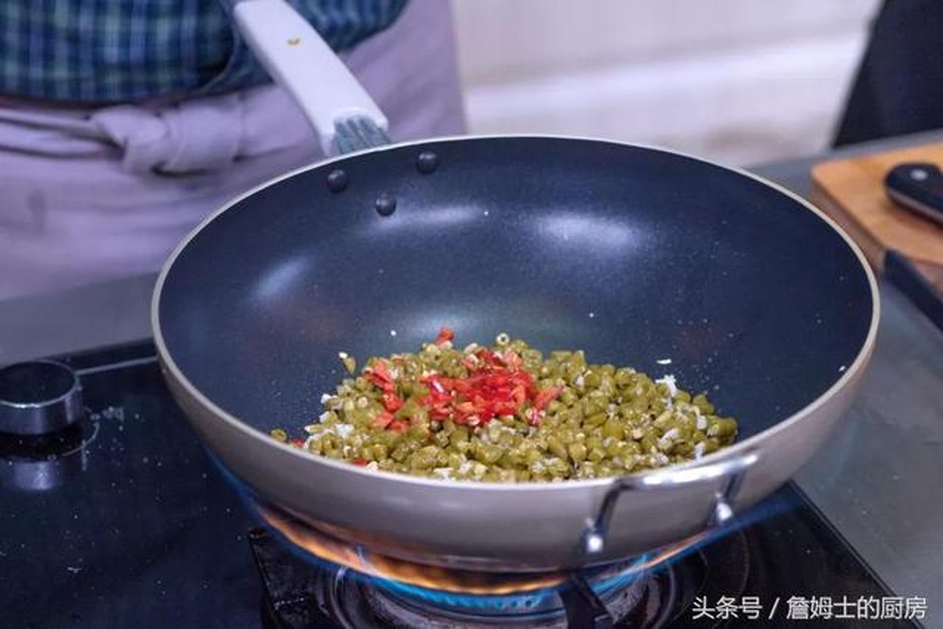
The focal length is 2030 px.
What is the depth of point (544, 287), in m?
0.91
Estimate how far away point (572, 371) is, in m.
0.86
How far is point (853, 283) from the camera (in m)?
0.80
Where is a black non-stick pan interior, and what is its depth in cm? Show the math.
Position in the image: (519, 273)
Edges: (165, 285), (867, 279)
Span in pixels = sqrt((867 - 165)^2 + (285 - 279)^2) = 702 px
Real span ≈ 30.5 cm
Depth = focal length * real span / span in pixels = 2030 * 30.5 / 702 = 88.2 cm
